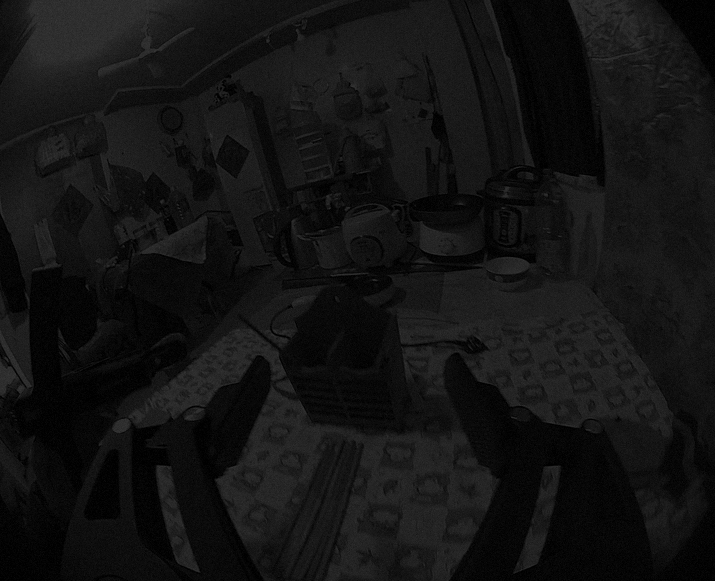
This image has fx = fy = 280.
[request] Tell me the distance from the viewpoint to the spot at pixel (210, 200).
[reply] Looks like 2.75 m.
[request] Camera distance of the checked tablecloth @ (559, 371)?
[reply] Its depth is about 0.33 m.
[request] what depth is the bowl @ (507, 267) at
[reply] Close to 0.63 m.
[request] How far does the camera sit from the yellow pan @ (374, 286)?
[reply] Close to 0.74 m.
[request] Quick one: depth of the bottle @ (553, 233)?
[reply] The depth is 0.57 m.
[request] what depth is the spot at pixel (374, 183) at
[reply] About 2.22 m.
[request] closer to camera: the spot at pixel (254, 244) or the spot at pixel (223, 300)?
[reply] That would be the spot at pixel (223, 300).
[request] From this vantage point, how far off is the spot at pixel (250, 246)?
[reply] Roughly 2.72 m.
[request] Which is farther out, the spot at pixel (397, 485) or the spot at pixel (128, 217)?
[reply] That would be the spot at pixel (128, 217).
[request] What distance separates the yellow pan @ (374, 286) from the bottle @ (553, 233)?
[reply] About 0.51 m, straight-line.
